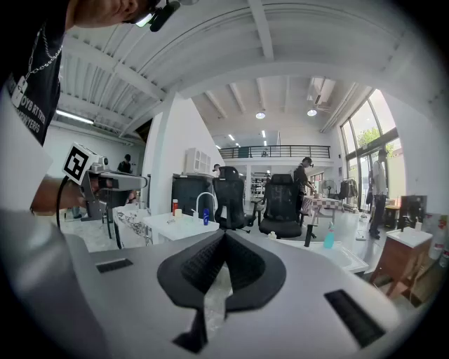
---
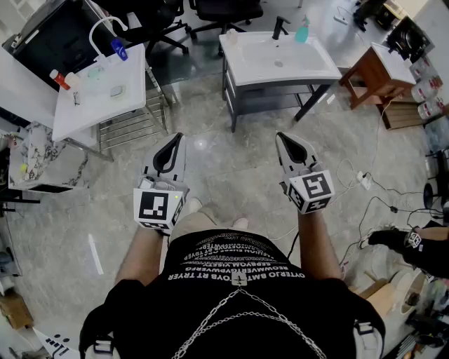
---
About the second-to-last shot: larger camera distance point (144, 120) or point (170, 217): Point (144, 120).
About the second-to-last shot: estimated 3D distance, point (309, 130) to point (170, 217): 8.2 metres.
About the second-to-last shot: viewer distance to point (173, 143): 1.5 metres.
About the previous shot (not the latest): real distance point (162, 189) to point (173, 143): 0.7 metres.
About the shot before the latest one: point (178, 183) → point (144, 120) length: 2.1 metres.
